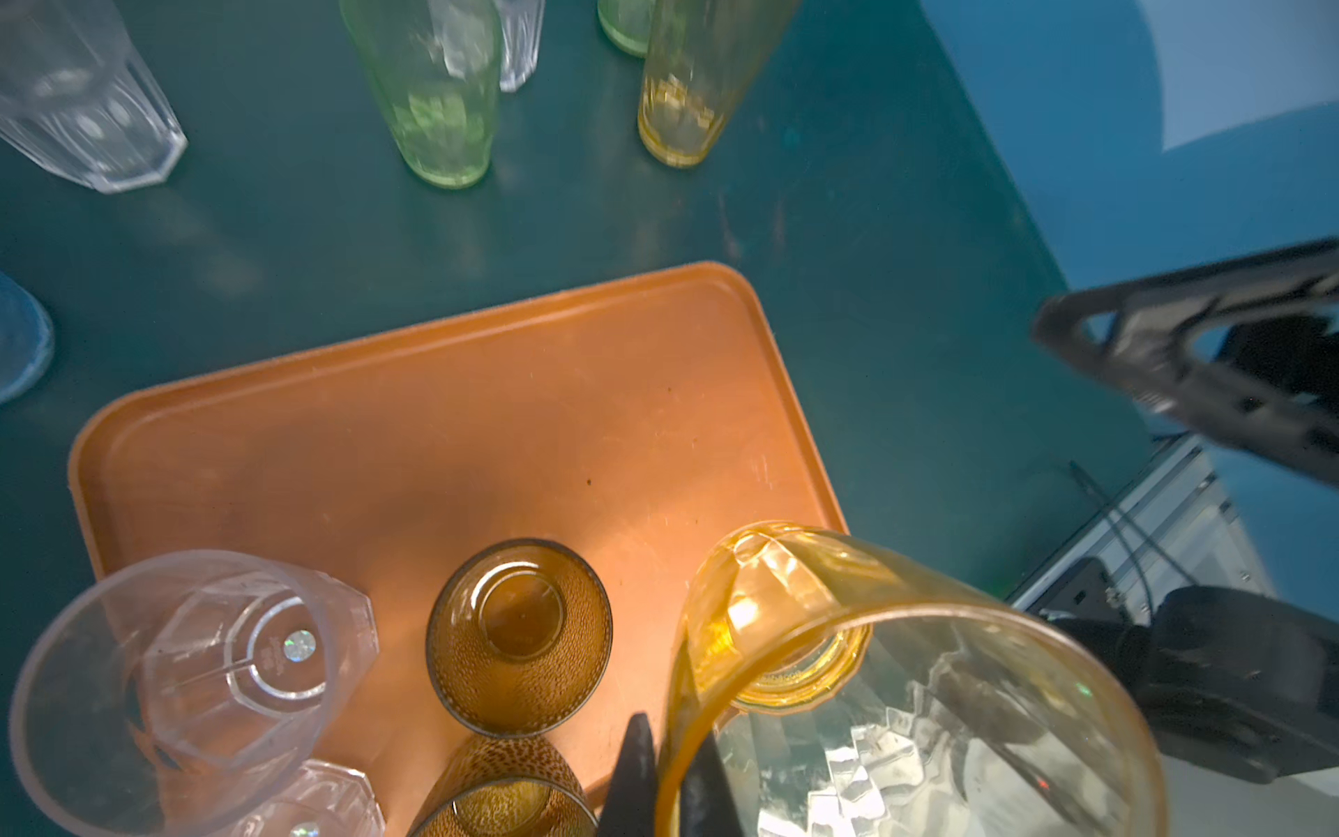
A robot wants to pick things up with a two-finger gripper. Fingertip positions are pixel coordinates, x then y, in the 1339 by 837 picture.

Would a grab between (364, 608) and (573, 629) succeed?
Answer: No

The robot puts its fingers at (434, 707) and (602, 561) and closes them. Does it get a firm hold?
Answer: Yes

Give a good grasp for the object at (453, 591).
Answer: [[413, 656], [618, 601]]

